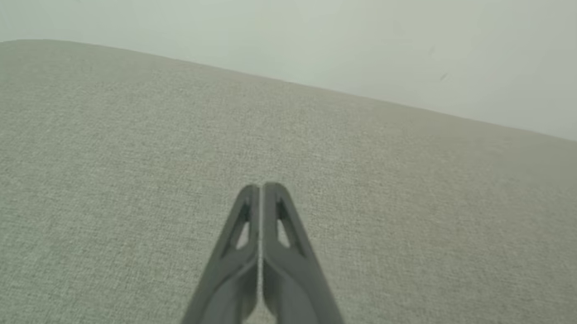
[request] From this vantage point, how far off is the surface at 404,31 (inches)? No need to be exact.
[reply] 24 in.
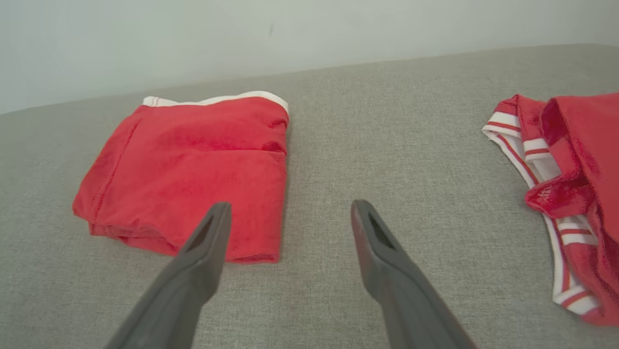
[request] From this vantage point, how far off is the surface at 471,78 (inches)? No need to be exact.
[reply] 13 in.
